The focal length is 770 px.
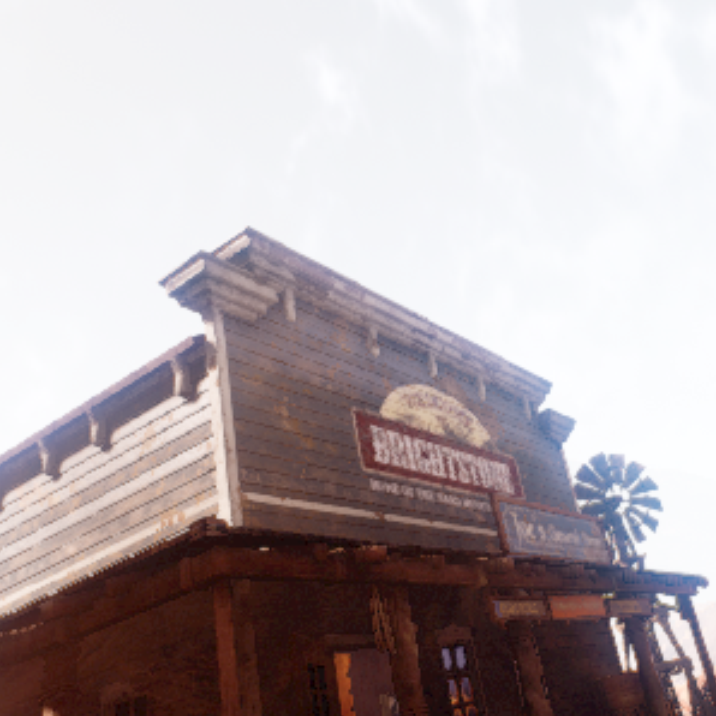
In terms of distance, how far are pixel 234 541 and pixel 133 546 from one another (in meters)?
4.07

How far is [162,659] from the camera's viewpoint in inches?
372

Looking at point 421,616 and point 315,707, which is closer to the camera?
point 315,707

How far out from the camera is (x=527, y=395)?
56.0 feet

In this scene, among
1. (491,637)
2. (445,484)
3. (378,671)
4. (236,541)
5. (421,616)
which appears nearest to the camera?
(236,541)

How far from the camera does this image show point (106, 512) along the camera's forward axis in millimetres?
10974

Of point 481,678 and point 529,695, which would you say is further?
point 481,678

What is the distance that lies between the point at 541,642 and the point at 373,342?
6.18 meters

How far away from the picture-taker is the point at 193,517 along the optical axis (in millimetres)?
9762

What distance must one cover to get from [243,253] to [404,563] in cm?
545

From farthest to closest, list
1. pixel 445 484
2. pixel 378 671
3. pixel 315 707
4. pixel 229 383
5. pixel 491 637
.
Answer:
1. pixel 378 671
2. pixel 445 484
3. pixel 491 637
4. pixel 229 383
5. pixel 315 707

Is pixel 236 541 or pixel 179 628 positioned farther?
pixel 179 628

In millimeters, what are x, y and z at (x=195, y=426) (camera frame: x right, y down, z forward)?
(-1933, 910, 10194)

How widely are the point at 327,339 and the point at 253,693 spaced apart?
5.51m

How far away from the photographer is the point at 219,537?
6181 millimetres

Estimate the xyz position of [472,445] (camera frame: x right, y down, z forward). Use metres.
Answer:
(2.23, 1.71, 14.37)

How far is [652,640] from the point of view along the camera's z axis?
20264mm

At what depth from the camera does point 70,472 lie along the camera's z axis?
38.8 ft

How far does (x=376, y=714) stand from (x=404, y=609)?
12.8 m

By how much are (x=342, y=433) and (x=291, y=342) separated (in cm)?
152

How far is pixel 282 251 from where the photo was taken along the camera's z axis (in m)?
11.8

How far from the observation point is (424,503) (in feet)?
40.7

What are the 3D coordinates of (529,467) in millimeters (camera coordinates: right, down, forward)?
(3721, 2379, 15902)
